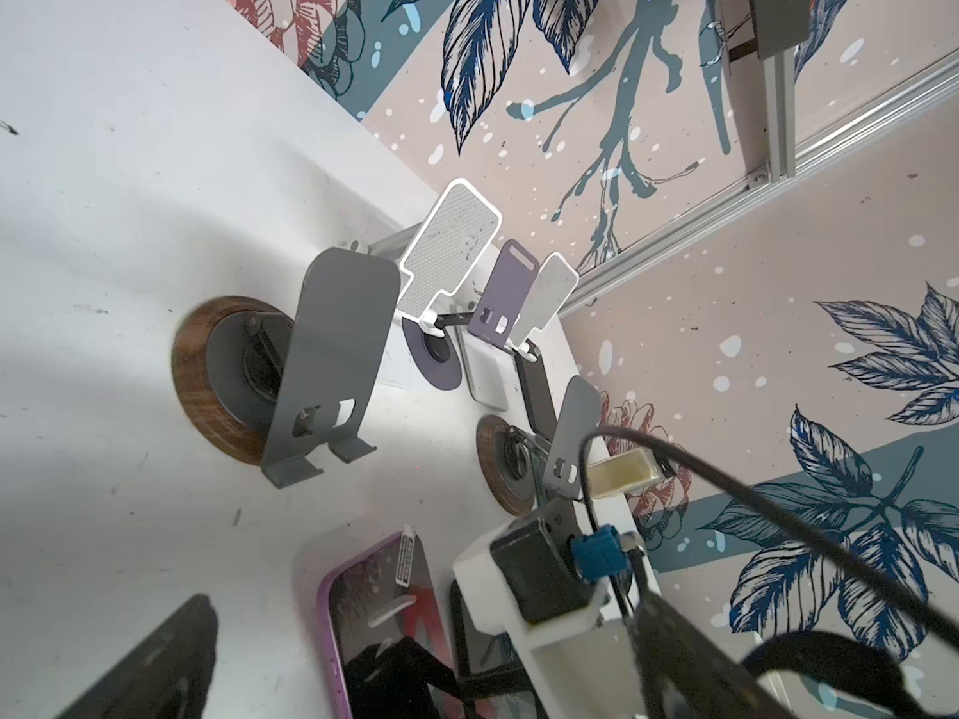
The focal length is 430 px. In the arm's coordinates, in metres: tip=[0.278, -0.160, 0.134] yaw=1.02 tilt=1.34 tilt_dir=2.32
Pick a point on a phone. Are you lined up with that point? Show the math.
Phone: at (379, 616)
Going straight down, the gripper lands at: (160, 681)
Offset right in the picture ≈ 0.088 m
Offset up in the picture ≈ 0.034 m
Picture right, in the arm's axes = (cos(yaw), sin(yaw)) = (cos(1.02), sin(1.02)) = (0.523, 0.852)
Picture up, in the arm's axes = (-sin(yaw), cos(yaw)) = (-0.852, 0.523)
Move = offset right × picture right + offset up × picture up = 0.088 × (0.523, 0.852) + 0.034 × (-0.852, 0.523) = (0.017, 0.093) m
Target = tip + move = (0.278, -0.160) + (0.017, 0.093) = (0.295, -0.067) m
Distance to move = √(0.017² + 0.093²) = 0.095 m
Lined up (within 0.02 m)? 0.095 ≥ 0.02, so no
